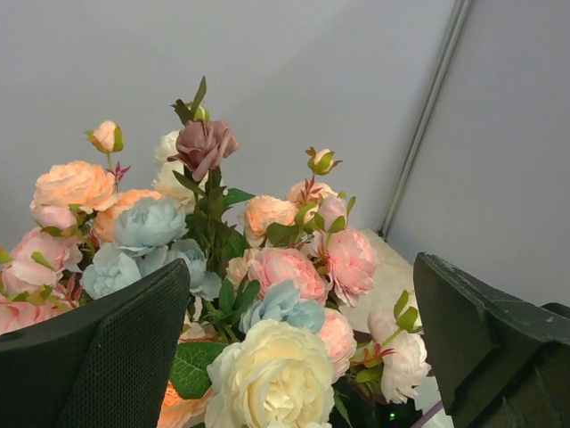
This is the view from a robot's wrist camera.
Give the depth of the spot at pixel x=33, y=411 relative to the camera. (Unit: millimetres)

65 mm

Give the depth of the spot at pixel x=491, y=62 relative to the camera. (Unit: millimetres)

868 mm

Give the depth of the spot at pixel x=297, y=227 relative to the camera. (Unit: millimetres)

372 mm

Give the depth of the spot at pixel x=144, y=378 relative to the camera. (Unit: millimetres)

107 mm

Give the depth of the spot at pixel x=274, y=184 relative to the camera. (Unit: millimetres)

939 mm

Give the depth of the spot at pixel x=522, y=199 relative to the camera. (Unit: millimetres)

849 mm

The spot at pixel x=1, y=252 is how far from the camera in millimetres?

222 mm

